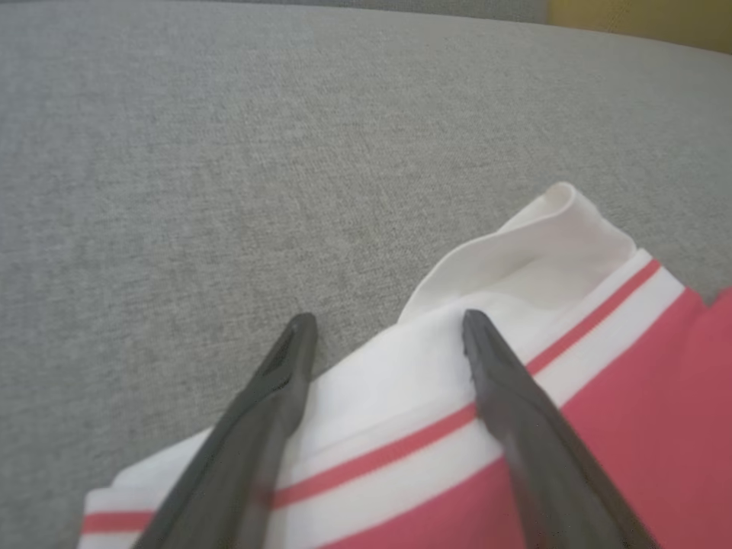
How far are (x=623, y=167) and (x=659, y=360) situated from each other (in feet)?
0.33

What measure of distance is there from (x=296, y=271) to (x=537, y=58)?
19.8 cm

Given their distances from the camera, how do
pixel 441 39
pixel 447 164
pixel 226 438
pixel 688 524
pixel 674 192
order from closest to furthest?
pixel 226 438
pixel 688 524
pixel 447 164
pixel 674 192
pixel 441 39

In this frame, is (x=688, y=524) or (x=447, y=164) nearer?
(x=688, y=524)

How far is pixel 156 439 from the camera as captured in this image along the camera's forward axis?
0.08m

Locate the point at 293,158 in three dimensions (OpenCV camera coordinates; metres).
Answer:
(-0.025, -0.040, 0.131)

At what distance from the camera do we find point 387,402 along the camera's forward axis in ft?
0.30

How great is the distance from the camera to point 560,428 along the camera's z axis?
0.07m

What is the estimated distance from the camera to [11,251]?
9.8cm

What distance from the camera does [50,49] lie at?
14.2 cm

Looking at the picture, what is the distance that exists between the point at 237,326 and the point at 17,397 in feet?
0.16

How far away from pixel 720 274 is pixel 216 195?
0.653 feet

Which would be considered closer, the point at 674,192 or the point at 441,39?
the point at 674,192

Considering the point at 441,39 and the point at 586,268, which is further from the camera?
the point at 441,39

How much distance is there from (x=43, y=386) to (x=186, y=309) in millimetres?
34

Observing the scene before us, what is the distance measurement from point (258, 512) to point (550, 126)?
7.39 inches

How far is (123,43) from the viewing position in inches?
5.92

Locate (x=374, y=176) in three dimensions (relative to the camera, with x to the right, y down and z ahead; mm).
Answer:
(3, -35, 133)

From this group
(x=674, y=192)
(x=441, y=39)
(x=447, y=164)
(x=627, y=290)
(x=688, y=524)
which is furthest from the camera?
(x=441, y=39)

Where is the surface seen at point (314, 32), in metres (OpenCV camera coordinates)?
(-0.024, -0.114, 0.179)

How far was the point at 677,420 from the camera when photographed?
0.10 m

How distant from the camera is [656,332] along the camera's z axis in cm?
11.5

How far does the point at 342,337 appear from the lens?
102 mm
